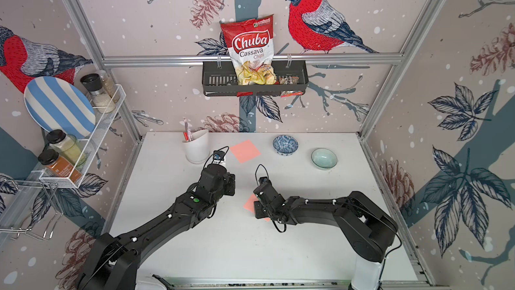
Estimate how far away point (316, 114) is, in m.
1.224
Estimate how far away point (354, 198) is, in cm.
53.8
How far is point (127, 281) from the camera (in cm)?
42.1
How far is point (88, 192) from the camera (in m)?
0.901
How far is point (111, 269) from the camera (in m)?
0.463
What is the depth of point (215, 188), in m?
0.658
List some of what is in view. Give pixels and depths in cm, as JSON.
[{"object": "orange spice jar", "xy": [62, 167], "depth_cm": 63.4}, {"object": "green spice jar", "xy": [66, 146], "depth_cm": 65.6}, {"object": "blue striped plate", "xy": [70, 112], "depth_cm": 75.2}, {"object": "white wire shelf rack", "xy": [70, 169], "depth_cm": 64.5}, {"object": "black lid spice jar", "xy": [104, 103], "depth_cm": 84.9}]
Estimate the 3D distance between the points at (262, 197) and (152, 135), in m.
0.752
